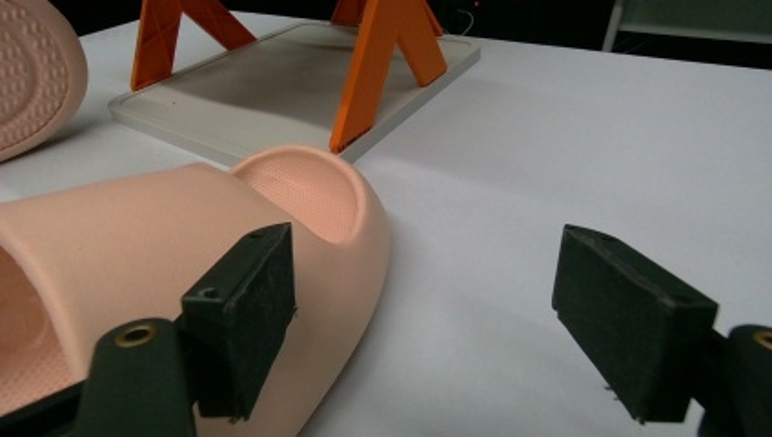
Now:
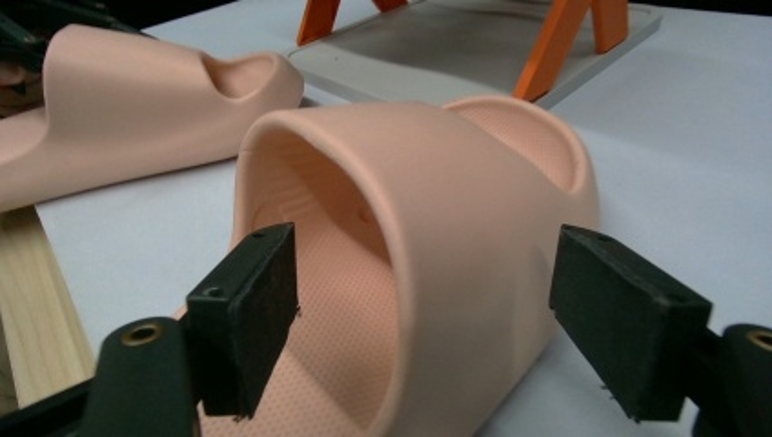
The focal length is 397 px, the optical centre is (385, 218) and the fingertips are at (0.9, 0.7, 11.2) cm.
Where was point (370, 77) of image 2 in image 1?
[204, 122]
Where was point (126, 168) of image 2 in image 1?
out of view
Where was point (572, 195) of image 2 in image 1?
[347, 244]
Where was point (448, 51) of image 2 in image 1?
[286, 91]
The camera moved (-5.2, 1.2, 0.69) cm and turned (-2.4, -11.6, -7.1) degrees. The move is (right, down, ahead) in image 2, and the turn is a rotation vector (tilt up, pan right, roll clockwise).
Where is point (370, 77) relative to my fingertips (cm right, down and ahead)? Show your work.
Match in image 1: (204, 122)
Lens distortion: small
Corrected for the turn = (204, 122) rotated by (2.4, 11.6, 7.1) degrees = (306, 95)
Shift in x = 306 - 370 = -64 px
Pixels from centre = 306 - 385 = -79 px
Depth = (focal length * move right - pixels from centre * move ahead) / shift = (397 * (-5.2) - (-79) * 0.69) / (-64) = (-2064.4 - (-54.51)) / (-64) = -2009.89 / (-64) = 31.4 cm
Right of the camera = (x - centre x) * depth / focal length = (370 - 385) * 31.4 / 397 = -1.2 cm
Down from the camera = (y - centre y) * depth / focal length = (77 - 218) * 31.4 / 397 = -11.2 cm
Offset = (right, down, depth) - fingertips = (-1.2, -11.2, 31.4) - (0.9, 0.7, 11.2) = (-2.1, -11.9, 20.2) cm
Between the fingers? no
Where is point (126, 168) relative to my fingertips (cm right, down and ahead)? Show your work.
Match in image 1: out of view, so can't triangulate
Depth by eye ~ 24.6 cm
Right of the camera ~ -16.2 cm
Down from the camera ~ -3.1 cm
Offset = (right, down, depth) - fingertips = (-16.2, -3.1, 24.6) - (0.9, 0.7, 11.2) = (-17.1, -3.8, 13.4) cm
Between the fingers? no
